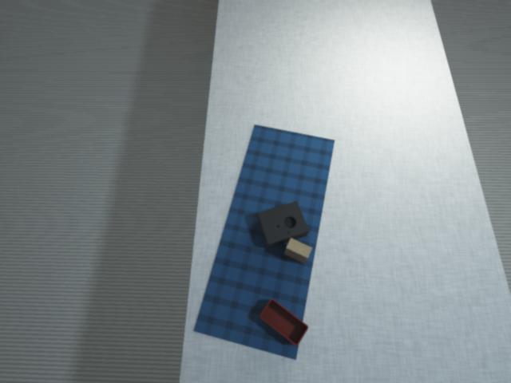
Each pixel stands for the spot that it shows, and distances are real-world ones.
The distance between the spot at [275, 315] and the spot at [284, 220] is 20.1 cm.
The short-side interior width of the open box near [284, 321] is 3.9 cm.
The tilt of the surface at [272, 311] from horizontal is 0°.
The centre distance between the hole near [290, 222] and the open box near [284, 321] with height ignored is 20.2 cm.
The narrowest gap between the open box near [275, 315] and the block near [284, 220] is 10.9 cm.
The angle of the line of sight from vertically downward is 22°.
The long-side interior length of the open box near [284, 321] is 8.6 cm.
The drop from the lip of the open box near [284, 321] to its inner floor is 3.4 cm.
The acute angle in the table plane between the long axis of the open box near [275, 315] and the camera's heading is 50°.
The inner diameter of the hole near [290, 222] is 2.7 cm.
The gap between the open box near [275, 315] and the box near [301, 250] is 10.0 cm.
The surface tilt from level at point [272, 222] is 1°.
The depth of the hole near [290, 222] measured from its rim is 1.3 cm.
